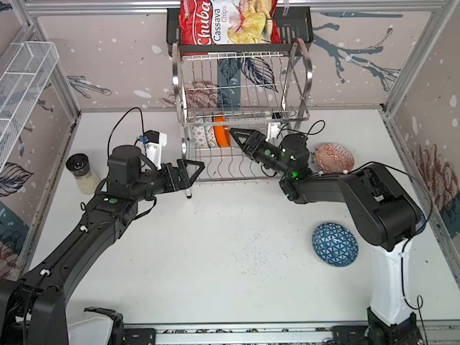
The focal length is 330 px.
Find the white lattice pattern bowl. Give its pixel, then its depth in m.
(210, 135), 1.005 m
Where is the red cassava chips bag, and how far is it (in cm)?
(206, 18), 91.0 cm
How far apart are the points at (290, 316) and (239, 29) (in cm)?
74.5
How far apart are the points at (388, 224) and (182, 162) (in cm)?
41.4
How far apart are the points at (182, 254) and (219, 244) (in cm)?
10.3
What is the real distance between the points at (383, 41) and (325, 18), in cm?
22.5
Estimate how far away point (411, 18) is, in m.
1.017
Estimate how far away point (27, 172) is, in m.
0.990
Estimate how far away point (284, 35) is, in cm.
97.0
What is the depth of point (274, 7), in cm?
91.3
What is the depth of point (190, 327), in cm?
77.4
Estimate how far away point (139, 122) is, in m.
0.731
